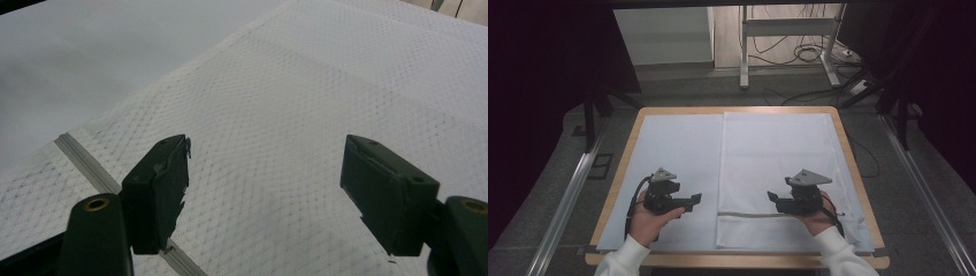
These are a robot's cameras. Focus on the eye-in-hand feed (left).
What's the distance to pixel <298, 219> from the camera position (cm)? about 17 cm
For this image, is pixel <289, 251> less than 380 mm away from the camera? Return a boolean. true
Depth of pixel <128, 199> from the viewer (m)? about 0.07 m
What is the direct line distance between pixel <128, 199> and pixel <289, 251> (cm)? about 12 cm
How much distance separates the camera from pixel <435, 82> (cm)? about 26 cm
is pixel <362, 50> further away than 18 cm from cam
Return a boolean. true
